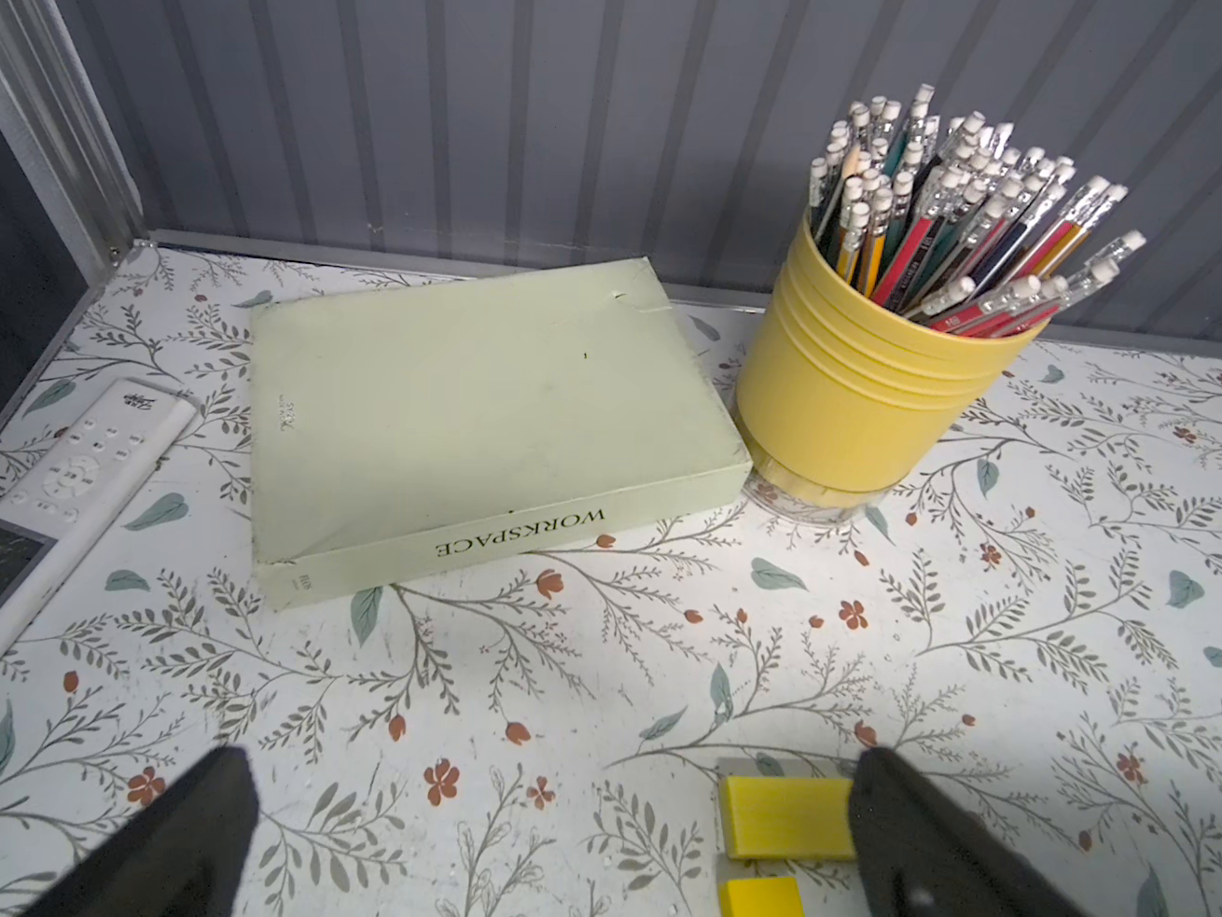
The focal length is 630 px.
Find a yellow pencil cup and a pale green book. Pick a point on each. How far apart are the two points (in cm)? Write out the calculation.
Yellow pencil cup: at (857, 385), depth ≈ 29.6 cm
Pale green book: at (478, 420), depth ≈ 35.9 cm
Difference across the image ≈ 18.7 cm
Depth difference = 35.9 - 29.6 = 6.3 cm
Total distance = √(difference across the image² + depth difference²) = √(18.7² + 6.3²) = 19.7 cm
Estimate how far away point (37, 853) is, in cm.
25.8
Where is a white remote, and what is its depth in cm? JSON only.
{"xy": [23, 548], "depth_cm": 31.5}
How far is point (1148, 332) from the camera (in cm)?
56.5
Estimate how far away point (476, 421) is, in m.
0.359
